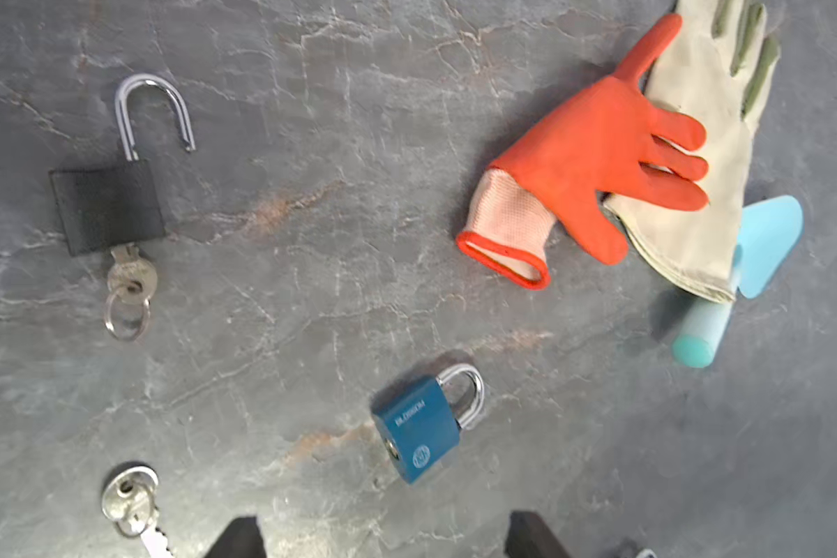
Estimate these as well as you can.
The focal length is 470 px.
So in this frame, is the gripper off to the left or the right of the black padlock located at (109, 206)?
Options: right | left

right

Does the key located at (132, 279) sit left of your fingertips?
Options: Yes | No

Yes

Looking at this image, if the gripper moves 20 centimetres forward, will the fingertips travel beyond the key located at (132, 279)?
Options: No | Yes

Yes

